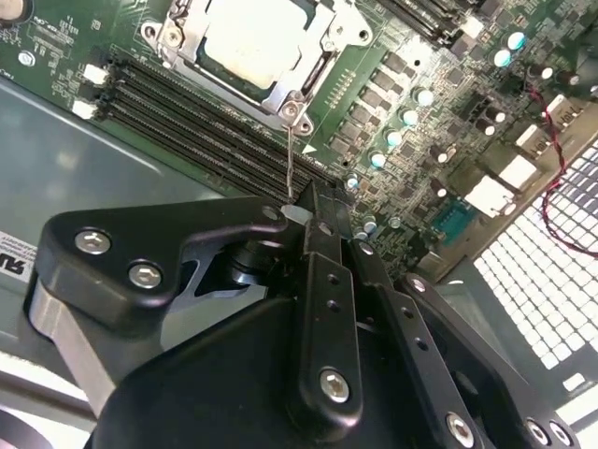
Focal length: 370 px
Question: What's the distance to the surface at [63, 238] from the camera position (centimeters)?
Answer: 6.7 centimeters

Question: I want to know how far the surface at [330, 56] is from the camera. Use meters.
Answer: 0.191 meters

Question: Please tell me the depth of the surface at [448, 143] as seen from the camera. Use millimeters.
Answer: 214 millimeters

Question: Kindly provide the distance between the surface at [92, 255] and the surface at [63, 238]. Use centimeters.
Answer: 0.6 centimeters

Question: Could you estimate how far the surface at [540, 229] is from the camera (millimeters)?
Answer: 180 millimeters

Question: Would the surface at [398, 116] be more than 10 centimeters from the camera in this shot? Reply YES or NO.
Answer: YES

